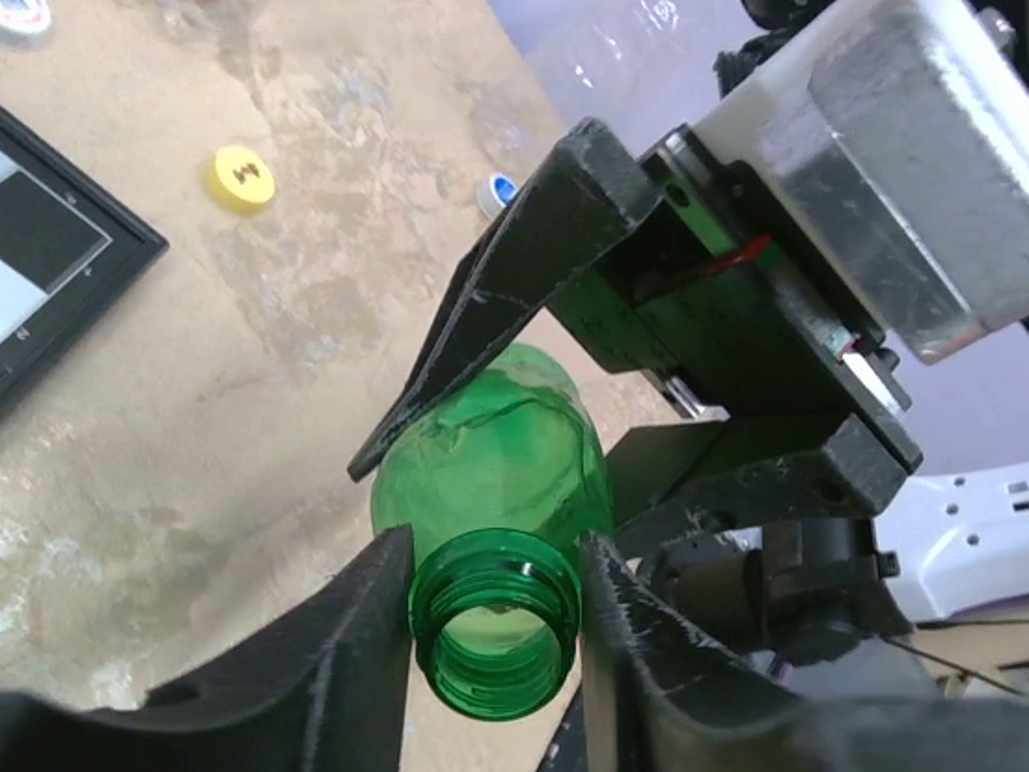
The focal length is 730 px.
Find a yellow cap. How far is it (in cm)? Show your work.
Position in the image: (241, 179)
Opposite edges: (225, 146), (257, 209)
Span in the image = sqrt((257 - 225)**2 + (209 - 146)**2) = 71 px
True span ~ 3.3 cm
Depth = focal length * true span / span in the image = 730 * 3.3 / 71 = 33.9 cm
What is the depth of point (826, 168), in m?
0.092
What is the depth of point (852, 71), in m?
0.088
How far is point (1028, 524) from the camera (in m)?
0.335
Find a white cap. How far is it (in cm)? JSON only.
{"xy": [8, 4], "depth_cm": 28.5}
